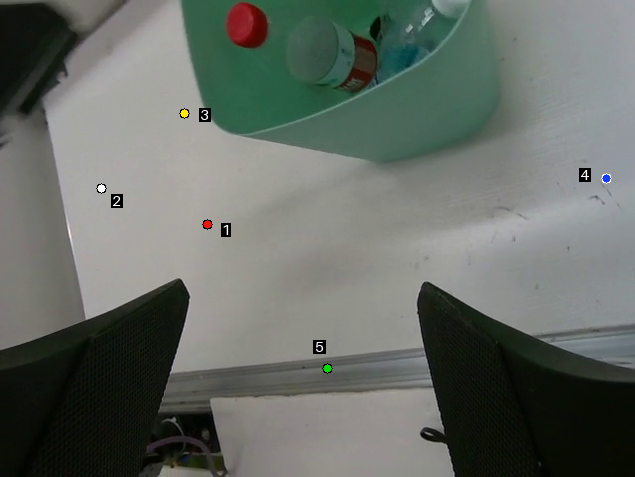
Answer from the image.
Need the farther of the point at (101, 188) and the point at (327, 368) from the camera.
the point at (101, 188)
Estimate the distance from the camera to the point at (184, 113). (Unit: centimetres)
about 66.8 cm
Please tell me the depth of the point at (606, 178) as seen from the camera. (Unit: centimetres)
about 38.0 cm
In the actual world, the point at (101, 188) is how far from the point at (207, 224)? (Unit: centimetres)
about 31.3 cm
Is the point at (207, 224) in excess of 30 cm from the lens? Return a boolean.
true
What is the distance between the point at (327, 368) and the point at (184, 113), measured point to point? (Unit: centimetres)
about 48.5 cm
